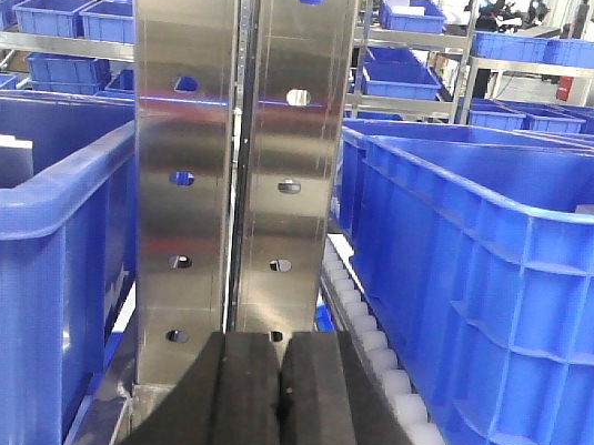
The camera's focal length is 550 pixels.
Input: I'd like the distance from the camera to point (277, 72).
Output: It's about 27.8 cm away.
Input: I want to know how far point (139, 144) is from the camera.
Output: The depth is 27.4 cm.
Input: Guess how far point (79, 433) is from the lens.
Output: The depth is 30.8 cm.
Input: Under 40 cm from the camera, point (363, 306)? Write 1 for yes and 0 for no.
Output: 0
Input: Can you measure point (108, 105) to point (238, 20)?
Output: Roughly 38.8 cm.
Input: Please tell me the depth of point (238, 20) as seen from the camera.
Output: 26.2 cm or so.
